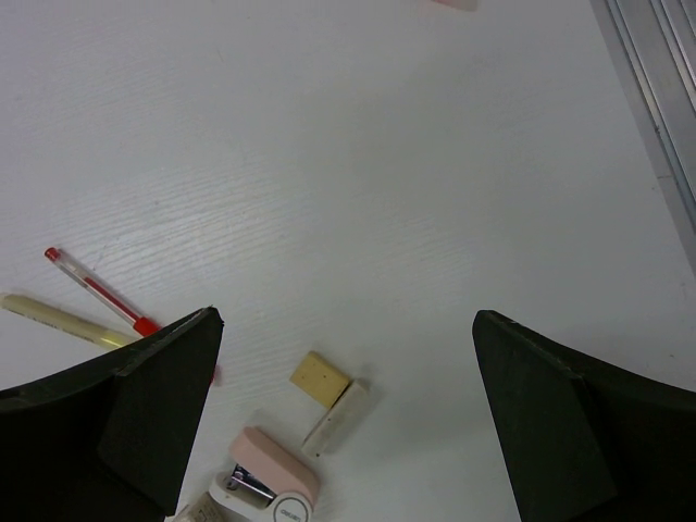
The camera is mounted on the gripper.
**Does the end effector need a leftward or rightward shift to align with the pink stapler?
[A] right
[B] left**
[B]

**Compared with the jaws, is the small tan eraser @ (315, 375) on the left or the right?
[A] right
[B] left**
[B]

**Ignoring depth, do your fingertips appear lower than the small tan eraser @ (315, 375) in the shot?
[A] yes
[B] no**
[B]

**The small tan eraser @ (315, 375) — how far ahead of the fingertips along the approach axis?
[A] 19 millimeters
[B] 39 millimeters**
[B]

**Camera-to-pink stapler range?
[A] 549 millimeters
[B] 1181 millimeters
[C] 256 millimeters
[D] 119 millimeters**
[C]

